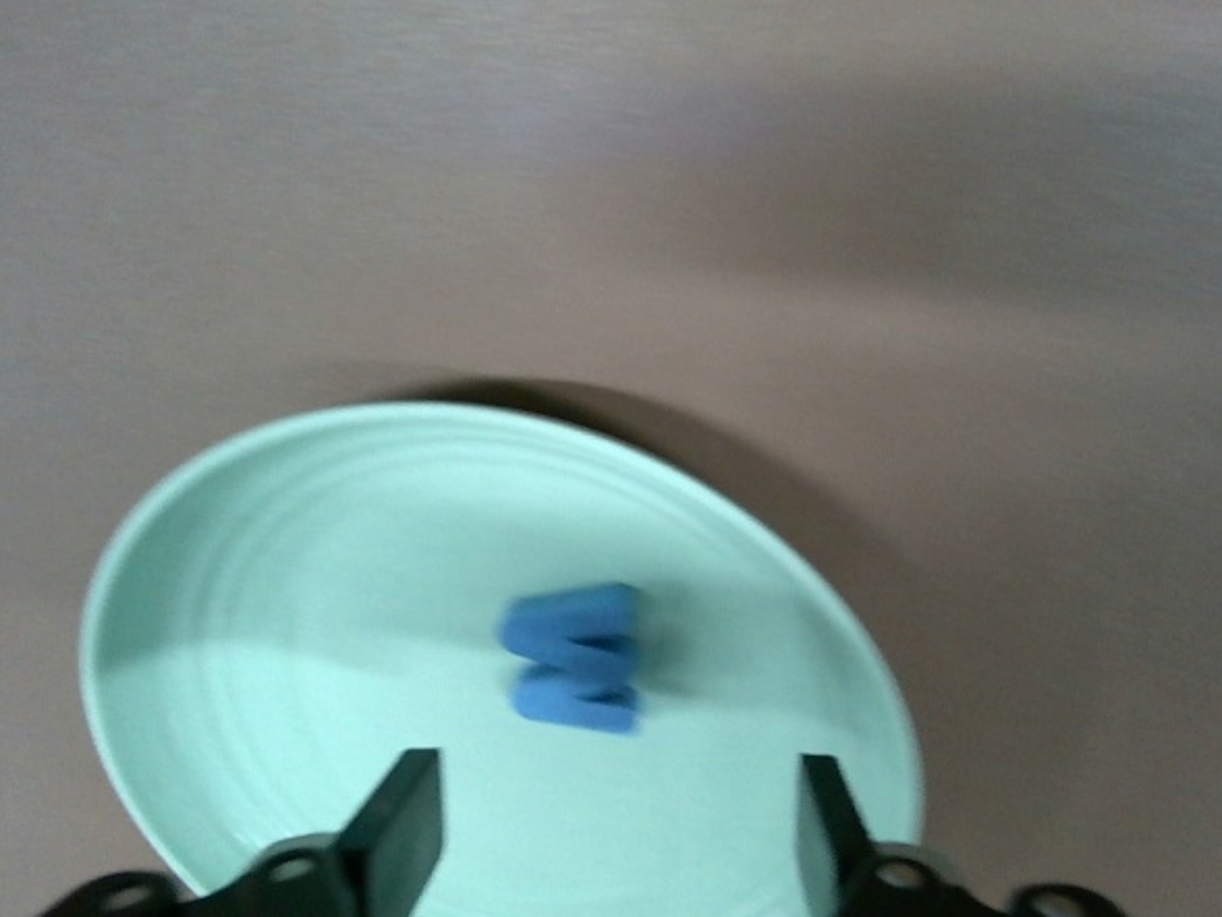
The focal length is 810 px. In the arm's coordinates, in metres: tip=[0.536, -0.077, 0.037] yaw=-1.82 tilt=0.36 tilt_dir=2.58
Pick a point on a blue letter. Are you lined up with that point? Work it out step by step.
Blue letter: pixel (575, 658)
Where the gripper would land: (639, 719)
Gap right in the picture ≈ -0.014 m
Gap up in the picture ≈ 0.016 m
Picture right, in the arm's axes = (cos(yaw), sin(yaw)) = (cos(-1.82), sin(-1.82)) = (-0.247, -0.969)
Picture up, in the arm's axes = (-sin(yaw), cos(yaw)) = (0.969, -0.247)
Move = gap right × picture right + gap up × picture up = -0.014 × (-0.247, -0.969) + 0.016 × (0.969, -0.247) = (0.019, 0.010) m
New position = tip + move = (0.536, -0.077) + (0.019, 0.010) = (0.555, -0.067) m
Length of the move = √(0.019² + 0.010²) = 0.021 m
Lined up (within 0.02 m)? 0.021 ≥ 0.02, so no
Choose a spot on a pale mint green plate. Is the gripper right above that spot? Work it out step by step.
Pale mint green plate: pixel (250, 602)
Where the gripper would land: (639, 719)
Gap right in the picture ≈ -0.093 m
Gap up in the picture ≈ 0.026 m
Picture right, in the arm's axes = (cos(yaw), sin(yaw)) = (cos(-1.82), sin(-1.82)) = (-0.247, -0.969)
Picture up, in the arm's axes = (-sin(yaw), cos(yaw)) = (0.969, -0.247)
Move = gap right × picture right + gap up × picture up = -0.093 × (-0.247, -0.969) + 0.026 × (0.969, -0.247) = (0.048, 0.084) m
New position = tip + move = (0.536, -0.077) + (0.048, 0.084) = (0.584, 0.007) m
Length of the move = √(0.048² + 0.084²) = 0.097 m
Lined up (within 0.02 m)? 0.097 ≥ 0.02, so no
